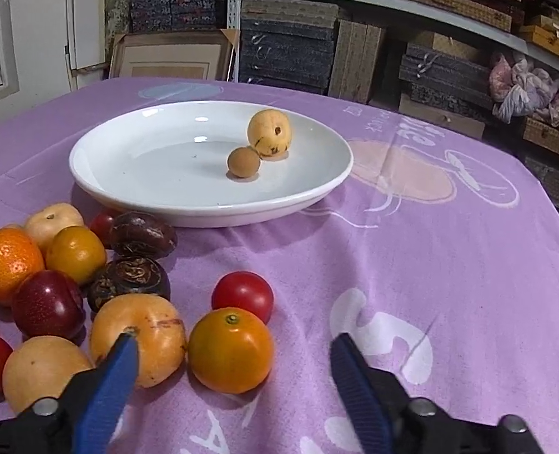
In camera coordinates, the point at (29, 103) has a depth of 111.8 centimeters.
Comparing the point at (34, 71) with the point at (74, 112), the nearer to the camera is the point at (74, 112).
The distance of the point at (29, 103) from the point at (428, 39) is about 164.2 centimeters.
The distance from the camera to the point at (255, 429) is 12.9 centimeters.
